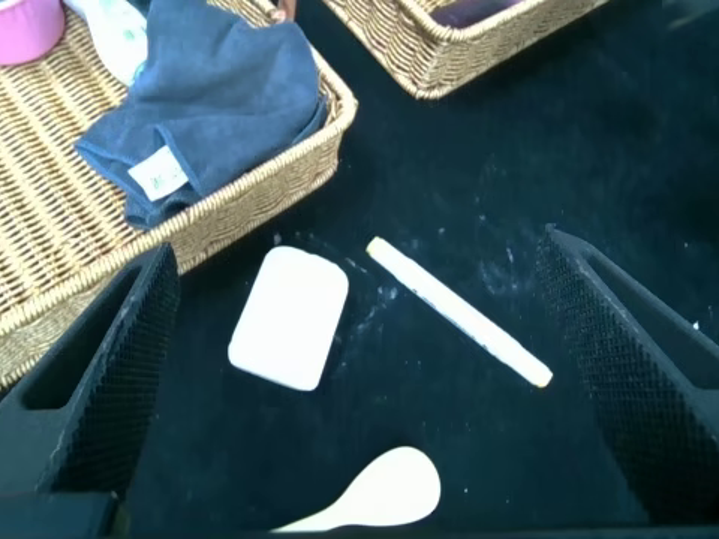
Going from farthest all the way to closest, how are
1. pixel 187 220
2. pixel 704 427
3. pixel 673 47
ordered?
pixel 673 47, pixel 187 220, pixel 704 427

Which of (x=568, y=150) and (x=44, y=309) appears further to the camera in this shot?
(x=568, y=150)

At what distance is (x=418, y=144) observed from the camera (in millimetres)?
405

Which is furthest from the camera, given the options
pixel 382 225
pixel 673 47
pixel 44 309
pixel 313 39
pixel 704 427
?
pixel 673 47

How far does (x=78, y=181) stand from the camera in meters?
0.319

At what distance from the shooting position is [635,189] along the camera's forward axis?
0.435 m

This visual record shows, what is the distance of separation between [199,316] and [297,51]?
0.185 metres

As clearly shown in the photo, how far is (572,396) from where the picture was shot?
0.348m

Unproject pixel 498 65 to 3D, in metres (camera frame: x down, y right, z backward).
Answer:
(-0.190, 0.127, -0.459)

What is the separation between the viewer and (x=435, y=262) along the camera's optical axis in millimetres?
365

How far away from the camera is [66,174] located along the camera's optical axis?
0.319 m

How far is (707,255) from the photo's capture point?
423 millimetres

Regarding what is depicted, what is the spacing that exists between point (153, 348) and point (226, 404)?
20.8cm

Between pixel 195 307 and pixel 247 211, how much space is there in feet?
0.238

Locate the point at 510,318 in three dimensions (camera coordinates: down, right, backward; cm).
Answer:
(3.5, 10.8, -36.1)

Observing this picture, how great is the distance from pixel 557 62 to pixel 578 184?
5.39 inches

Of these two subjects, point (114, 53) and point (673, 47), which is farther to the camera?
point (673, 47)

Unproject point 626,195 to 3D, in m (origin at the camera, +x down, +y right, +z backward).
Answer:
(-0.063, 0.226, -0.430)

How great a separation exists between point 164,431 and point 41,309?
0.336 feet

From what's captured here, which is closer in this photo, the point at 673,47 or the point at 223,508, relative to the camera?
the point at 223,508

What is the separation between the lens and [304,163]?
12.35 inches

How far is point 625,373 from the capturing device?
9.3cm

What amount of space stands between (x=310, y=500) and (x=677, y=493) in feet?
0.792
